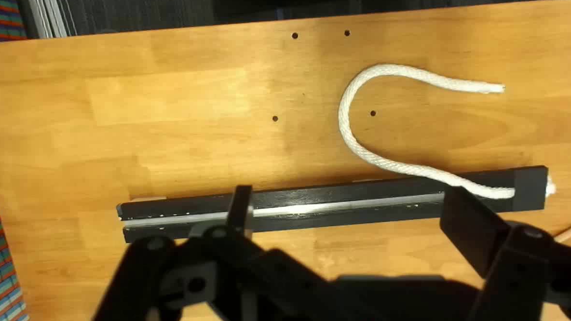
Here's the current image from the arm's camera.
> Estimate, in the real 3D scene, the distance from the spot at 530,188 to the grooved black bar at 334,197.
288 mm
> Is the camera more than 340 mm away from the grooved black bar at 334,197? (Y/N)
Y
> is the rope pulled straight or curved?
it's curved, bending round in a loose hook shape.
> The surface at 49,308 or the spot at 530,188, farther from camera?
the surface at 49,308
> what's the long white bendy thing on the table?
a piece of white rope
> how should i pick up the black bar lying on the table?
grip it across its narrow width and lift it slowly, since it's long and could tip.
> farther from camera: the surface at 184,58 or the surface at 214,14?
the surface at 214,14
